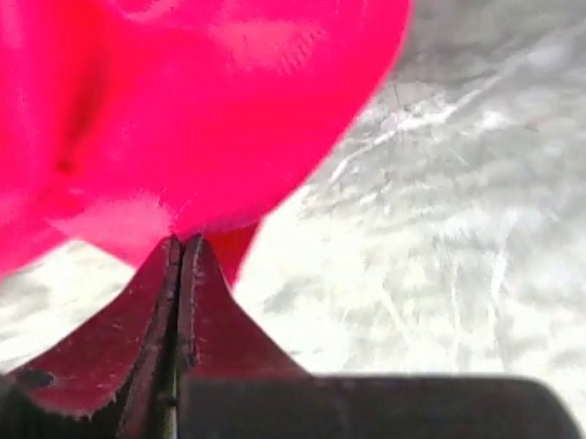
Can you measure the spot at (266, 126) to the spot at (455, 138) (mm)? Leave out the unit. 54
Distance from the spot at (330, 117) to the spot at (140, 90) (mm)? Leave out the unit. 45
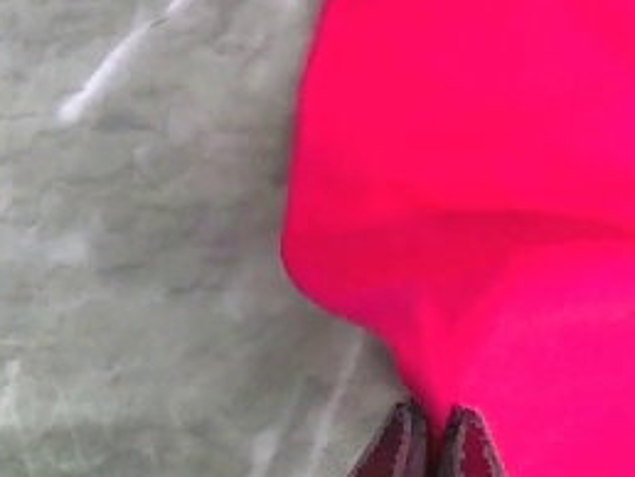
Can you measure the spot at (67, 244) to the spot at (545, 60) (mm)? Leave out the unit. 105
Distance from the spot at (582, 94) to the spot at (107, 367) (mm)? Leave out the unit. 118
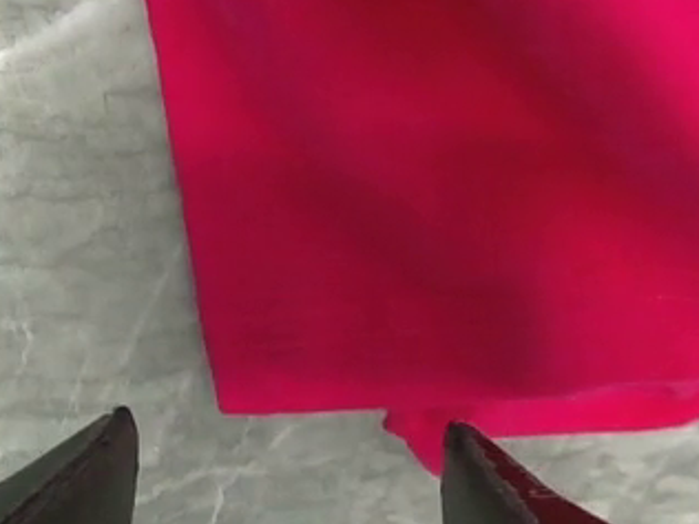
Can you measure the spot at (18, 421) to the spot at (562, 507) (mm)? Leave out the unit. 121
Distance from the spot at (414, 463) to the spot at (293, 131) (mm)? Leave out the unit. 98
